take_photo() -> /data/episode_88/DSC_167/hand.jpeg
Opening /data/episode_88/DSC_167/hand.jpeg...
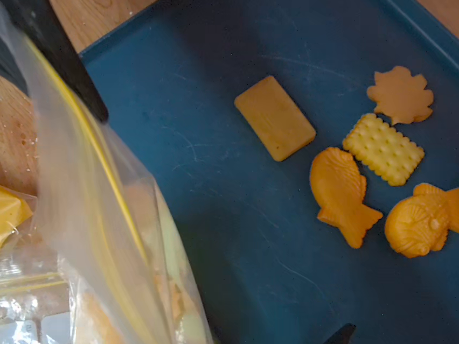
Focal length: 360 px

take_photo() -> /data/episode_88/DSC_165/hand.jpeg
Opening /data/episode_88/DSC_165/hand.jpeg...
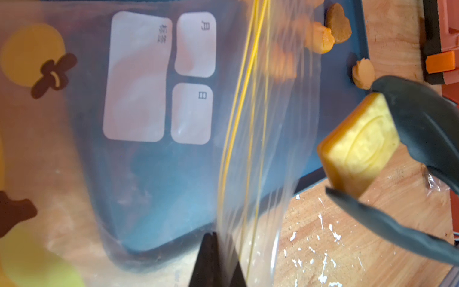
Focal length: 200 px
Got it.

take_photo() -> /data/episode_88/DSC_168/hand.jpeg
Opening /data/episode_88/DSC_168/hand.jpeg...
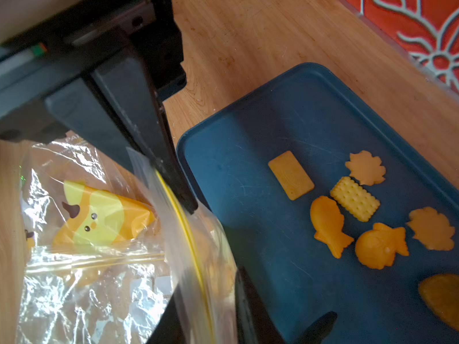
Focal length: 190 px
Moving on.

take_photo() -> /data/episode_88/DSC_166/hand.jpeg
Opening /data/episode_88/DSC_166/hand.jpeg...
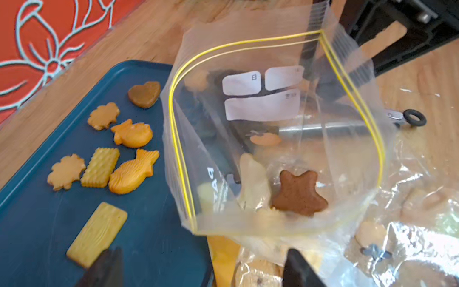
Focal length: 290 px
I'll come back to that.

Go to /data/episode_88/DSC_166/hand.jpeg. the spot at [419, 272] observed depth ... 26.1 cm
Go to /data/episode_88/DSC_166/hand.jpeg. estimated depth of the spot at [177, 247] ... 28.2 cm
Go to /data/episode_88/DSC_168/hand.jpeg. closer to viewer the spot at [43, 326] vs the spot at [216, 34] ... The spot at [43, 326]
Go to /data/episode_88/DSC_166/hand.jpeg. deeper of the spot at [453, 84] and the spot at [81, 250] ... The spot at [453, 84]
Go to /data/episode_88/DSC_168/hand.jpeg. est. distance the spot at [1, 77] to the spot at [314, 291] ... 29.3 cm
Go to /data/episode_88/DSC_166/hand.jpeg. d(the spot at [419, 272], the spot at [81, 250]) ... 29.7 cm
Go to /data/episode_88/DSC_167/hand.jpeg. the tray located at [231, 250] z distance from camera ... 25.1 cm
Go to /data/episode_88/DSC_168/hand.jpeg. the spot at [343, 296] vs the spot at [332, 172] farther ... The spot at [332, 172]
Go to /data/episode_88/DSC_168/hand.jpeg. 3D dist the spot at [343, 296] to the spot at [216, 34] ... 42.8 cm
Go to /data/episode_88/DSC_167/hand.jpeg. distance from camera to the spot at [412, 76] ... 30.7 cm
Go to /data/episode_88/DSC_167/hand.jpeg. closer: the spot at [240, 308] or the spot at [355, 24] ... The spot at [240, 308]
